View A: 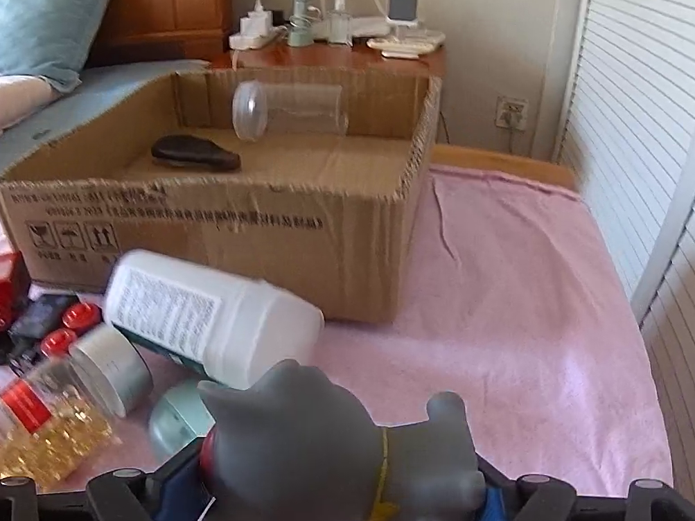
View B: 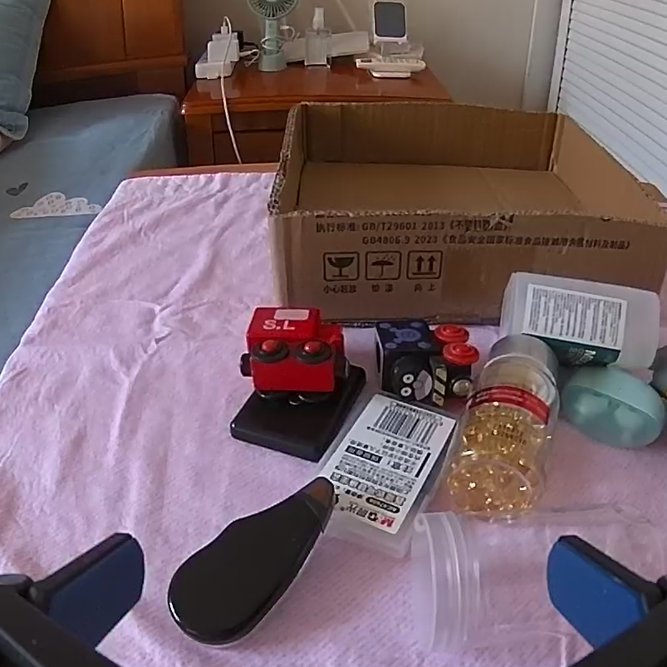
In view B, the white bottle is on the right.
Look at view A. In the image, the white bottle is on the left.
